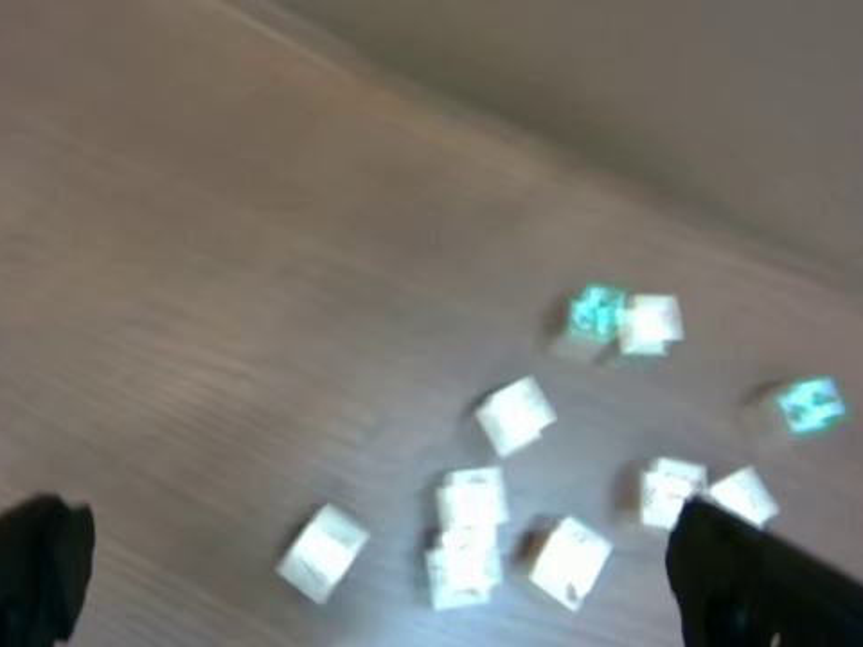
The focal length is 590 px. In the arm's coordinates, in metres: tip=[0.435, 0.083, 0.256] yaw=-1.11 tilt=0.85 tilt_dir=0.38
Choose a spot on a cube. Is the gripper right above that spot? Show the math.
Cube: at (329, 541)
Going straight down, the gripper lands at: (311, 556)
Offset right in the picture ≈ 0.010 m
Offset up in the picture ≈ 0.007 m
Picture right, in the arm's axes = (cos(yaw), sin(yaw)) = (cos(-1.11), sin(-1.11)) = (0.445, -0.896)
Picture up, in the arm's axes = (-sin(yaw), cos(yaw)) = (0.896, 0.445)
Move = offset right × picture right + offset up × picture up = 0.010 × (0.445, -0.896) + 0.007 × (0.896, 0.445) = (0.011, -0.006) m
Target = tip + move = (0.435, 0.083) + (0.011, -0.006) = (0.446, 0.077) m
Length of the move = √(0.011² + (-0.006)²) = 0.013 m
Lined up (within 0.02 m)? 0.013 < 0.02, so yes
